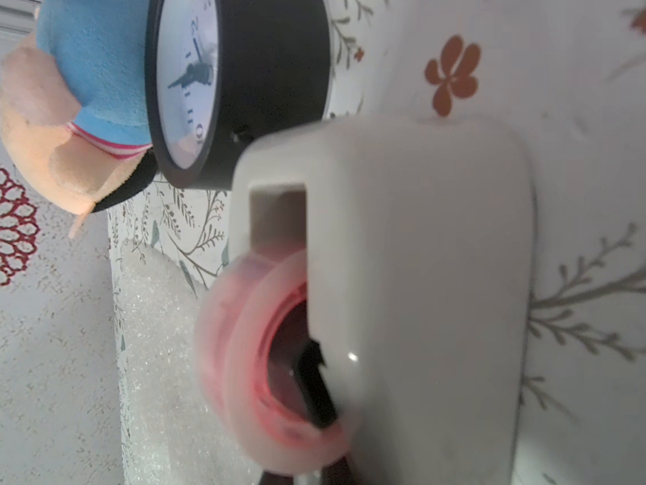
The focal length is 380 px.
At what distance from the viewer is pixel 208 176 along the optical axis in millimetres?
138

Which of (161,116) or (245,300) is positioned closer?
(245,300)

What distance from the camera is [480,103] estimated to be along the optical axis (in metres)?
0.097

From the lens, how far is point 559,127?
8.4 cm

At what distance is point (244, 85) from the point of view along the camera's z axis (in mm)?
121

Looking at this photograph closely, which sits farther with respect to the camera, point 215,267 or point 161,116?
point 215,267

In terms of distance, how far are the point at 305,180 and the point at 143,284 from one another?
1.161ft

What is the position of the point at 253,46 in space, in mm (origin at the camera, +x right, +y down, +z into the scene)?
(-22, -57, 121)

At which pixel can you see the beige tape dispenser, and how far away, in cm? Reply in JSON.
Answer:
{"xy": [421, 288], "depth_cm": 7.0}

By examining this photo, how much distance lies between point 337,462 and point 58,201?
25.5cm

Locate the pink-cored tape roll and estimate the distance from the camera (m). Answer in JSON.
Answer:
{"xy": [237, 378], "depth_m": 0.073}

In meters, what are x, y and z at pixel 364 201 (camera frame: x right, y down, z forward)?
(0.007, -0.006, 0.065)

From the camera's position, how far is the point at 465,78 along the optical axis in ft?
0.327

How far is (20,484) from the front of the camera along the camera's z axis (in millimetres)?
519

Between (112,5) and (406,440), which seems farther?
(112,5)

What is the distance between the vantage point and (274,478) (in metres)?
0.079

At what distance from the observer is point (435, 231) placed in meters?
0.071

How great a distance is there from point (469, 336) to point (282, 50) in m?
0.099

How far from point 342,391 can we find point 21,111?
176mm
